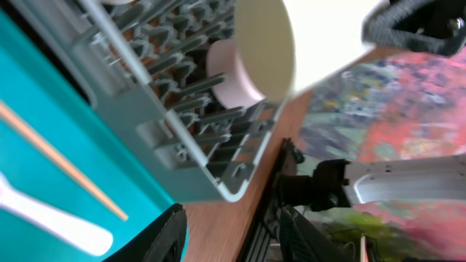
Is the wooden chopstick located on the left relative to the gripper in this image? (Y/N) Y
How far back from the lens is the wooden chopstick in cm? Use a full sentence. The z-distance from the camera to the wooden chopstick is 19.6cm.
